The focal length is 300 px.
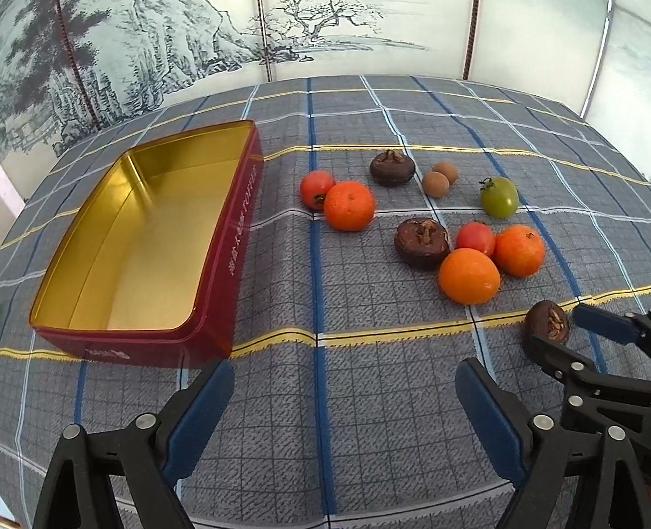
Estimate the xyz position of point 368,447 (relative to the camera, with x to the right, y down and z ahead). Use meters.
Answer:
(0.022, 0.098, 0.135)

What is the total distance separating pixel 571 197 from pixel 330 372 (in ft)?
1.098

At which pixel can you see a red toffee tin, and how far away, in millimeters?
(242, 220), 221 millimeters

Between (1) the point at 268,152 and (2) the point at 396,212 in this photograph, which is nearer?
(2) the point at 396,212

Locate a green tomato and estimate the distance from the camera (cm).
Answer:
(500,197), 21.4 cm

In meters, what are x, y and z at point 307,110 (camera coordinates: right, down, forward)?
(-0.029, -0.223, 0.389)

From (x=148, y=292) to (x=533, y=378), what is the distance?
290mm

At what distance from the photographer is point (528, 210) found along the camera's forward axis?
0.238m

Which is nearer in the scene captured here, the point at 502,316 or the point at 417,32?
the point at 502,316

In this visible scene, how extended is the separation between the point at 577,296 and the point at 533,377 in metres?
0.091

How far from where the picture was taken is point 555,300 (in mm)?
178

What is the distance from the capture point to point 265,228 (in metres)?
0.237

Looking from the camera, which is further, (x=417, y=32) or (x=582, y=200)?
(x=417, y=32)

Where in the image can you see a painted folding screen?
(319, 13)

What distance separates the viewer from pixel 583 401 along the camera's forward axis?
0.267ft

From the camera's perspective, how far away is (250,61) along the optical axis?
565mm

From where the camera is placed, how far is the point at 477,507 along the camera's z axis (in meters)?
0.103

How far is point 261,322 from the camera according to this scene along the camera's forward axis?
0.179 metres

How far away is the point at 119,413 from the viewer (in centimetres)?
14.8

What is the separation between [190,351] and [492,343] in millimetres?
183
